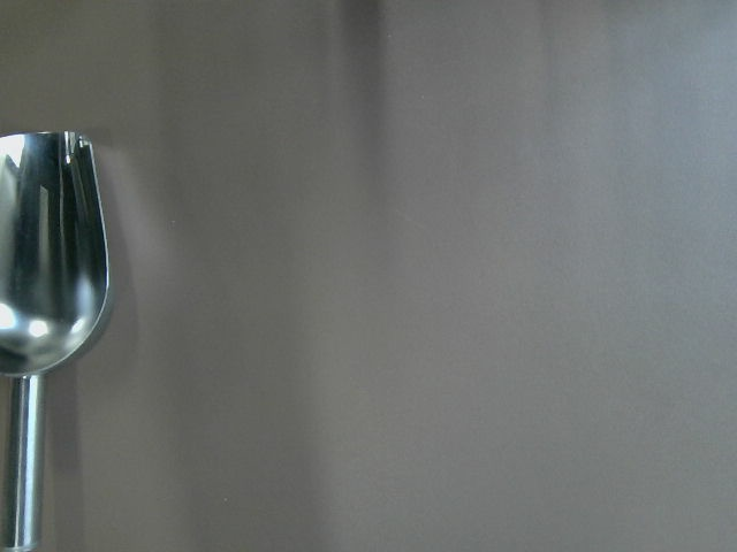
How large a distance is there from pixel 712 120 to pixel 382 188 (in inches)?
8.10

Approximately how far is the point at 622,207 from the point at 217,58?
26.5 centimetres

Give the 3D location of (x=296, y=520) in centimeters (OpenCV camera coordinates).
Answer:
(-4.6, 15.6, 33.6)

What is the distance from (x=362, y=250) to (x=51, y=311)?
0.188 m

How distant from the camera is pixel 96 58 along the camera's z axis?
328 mm

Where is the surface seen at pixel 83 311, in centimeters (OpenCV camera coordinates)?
(-17.2, 2.2, 31.9)

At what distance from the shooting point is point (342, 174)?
328mm

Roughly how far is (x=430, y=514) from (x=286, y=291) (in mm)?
167

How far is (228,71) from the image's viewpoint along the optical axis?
1.073 ft

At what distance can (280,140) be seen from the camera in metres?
0.328

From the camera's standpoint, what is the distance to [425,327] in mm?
331

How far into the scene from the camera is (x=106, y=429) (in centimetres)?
33.5

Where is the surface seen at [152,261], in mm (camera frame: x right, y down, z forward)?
(-135, -8, 332)

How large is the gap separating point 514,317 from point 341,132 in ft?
0.514

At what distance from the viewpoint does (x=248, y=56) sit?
327 mm

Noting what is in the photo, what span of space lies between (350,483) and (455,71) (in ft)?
0.866

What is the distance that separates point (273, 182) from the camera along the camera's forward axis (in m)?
0.329

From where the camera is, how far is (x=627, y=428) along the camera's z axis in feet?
1.089
